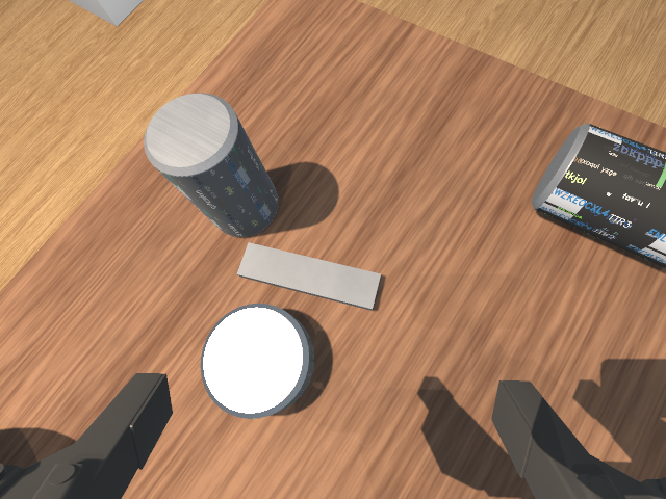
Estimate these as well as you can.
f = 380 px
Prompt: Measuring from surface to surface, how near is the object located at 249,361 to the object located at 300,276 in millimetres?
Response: 20

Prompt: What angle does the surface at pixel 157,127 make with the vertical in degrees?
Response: 90

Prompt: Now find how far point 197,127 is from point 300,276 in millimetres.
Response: 144

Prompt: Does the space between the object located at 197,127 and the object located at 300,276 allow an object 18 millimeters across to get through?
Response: nope

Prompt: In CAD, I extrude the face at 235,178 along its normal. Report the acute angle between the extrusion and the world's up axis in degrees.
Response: 90

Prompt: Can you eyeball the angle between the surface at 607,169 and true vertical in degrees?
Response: 70

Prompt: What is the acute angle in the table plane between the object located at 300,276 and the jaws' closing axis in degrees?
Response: 14

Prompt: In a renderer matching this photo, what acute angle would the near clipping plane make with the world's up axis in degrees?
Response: 70

